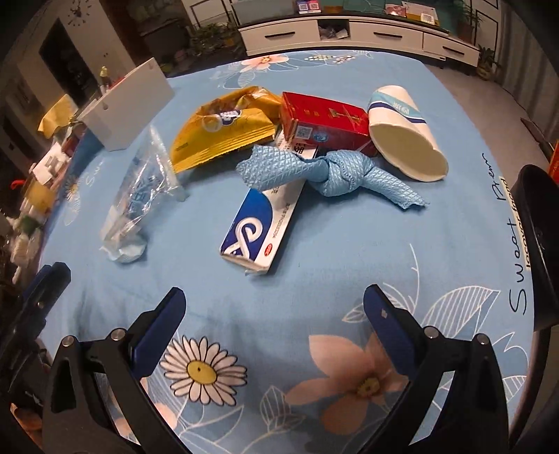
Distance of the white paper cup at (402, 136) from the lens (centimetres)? 13.0 centimetres
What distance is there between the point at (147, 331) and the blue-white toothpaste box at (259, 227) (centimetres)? 10.0 centimetres
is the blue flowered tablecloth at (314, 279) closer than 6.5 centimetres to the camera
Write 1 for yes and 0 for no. 0
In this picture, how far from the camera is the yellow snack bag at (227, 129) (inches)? 6.8 inches
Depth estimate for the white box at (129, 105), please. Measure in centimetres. 29.8 centimetres
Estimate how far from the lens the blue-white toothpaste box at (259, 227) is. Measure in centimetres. 15.1 centimetres
